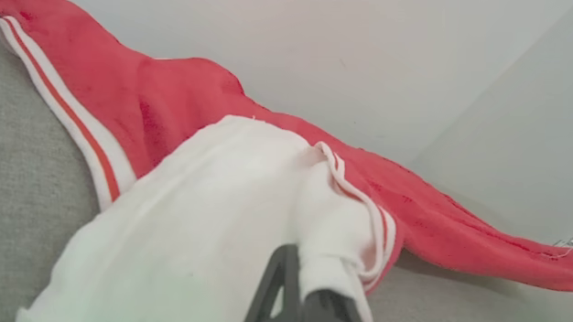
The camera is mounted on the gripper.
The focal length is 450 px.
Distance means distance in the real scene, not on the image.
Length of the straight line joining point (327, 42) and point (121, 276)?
441 millimetres

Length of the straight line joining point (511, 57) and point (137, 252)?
648 millimetres

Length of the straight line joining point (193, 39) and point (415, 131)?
381 millimetres

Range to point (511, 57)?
638 millimetres

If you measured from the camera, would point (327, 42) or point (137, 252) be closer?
Point (137, 252)

